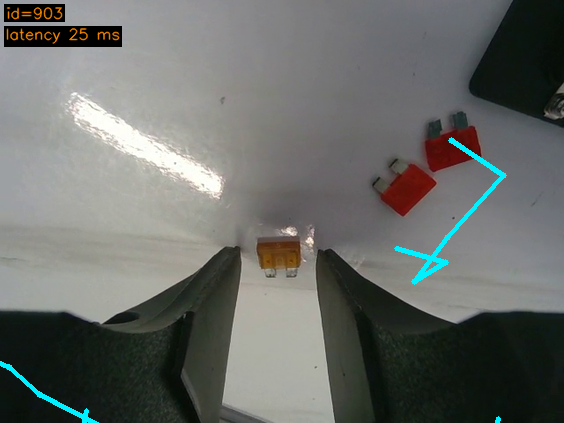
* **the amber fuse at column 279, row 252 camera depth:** 152mm.
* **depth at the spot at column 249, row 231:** 152mm.
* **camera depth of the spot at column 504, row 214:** 145mm.
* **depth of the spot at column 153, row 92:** 125mm.
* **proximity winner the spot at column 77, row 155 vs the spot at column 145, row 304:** The spot at column 145, row 304.
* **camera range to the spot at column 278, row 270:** 161mm.
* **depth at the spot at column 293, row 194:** 143mm.
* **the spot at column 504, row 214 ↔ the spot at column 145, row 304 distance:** 142mm.
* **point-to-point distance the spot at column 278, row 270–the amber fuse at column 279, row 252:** 13mm.
